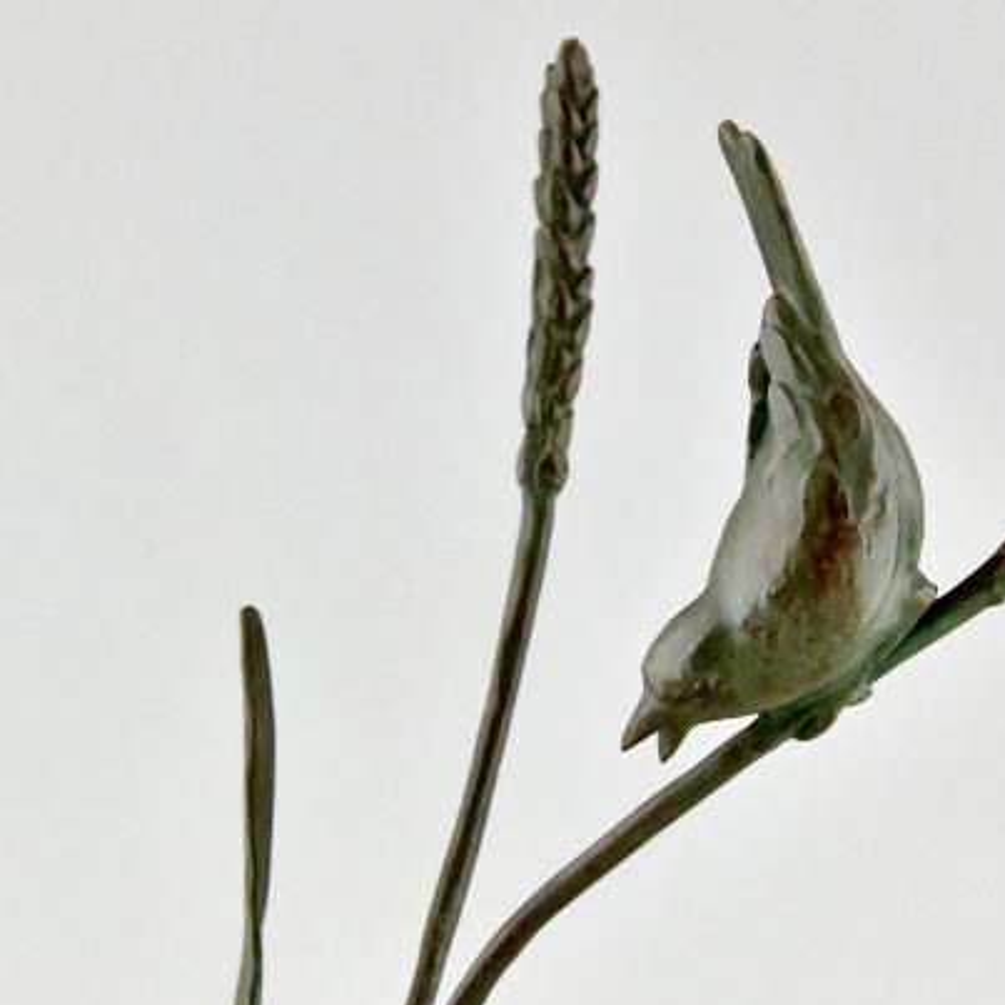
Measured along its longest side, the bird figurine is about 11.8cm.
